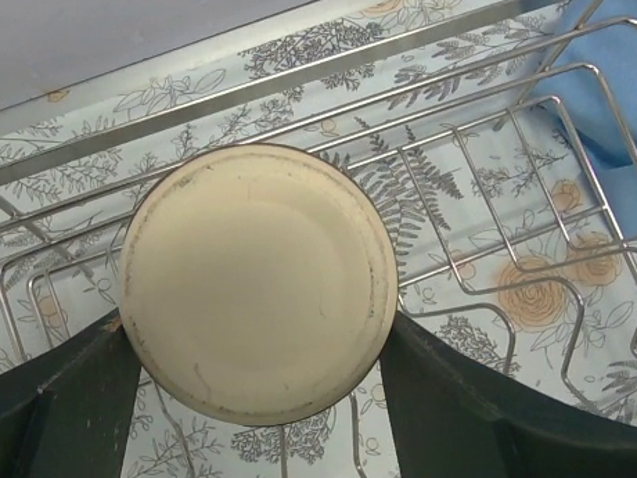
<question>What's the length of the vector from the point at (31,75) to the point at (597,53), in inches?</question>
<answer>11.4 in</answer>
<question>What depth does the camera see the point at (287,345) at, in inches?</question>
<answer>4.8 in</answer>
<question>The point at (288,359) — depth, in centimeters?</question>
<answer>12.1 cm</answer>
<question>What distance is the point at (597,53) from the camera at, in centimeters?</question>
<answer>28.9 cm</answer>
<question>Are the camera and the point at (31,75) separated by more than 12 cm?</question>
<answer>Yes</answer>
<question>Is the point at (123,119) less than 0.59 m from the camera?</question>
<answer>Yes</answer>
